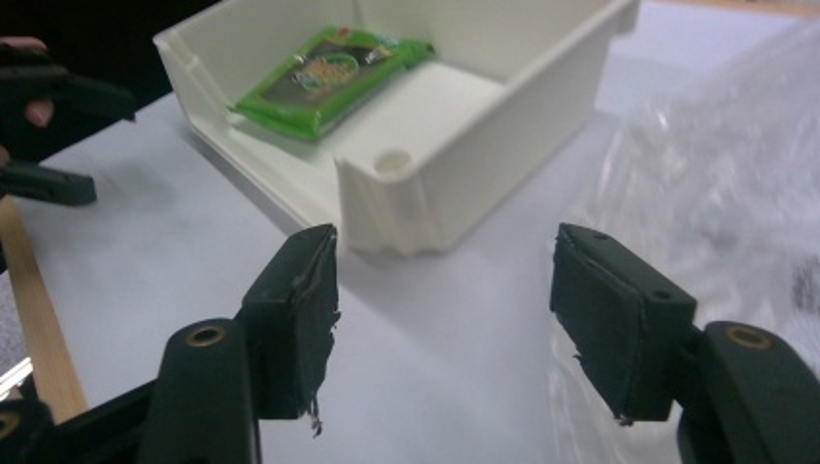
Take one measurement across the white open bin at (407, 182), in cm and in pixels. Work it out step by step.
Actual size ≈ 28.9 cm
Opposite edges: (194, 127), (581, 127)
Apparent size = 581 − 194 = 387 px
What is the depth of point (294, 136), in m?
0.333
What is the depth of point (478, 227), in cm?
24.4
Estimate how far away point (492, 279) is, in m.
0.222
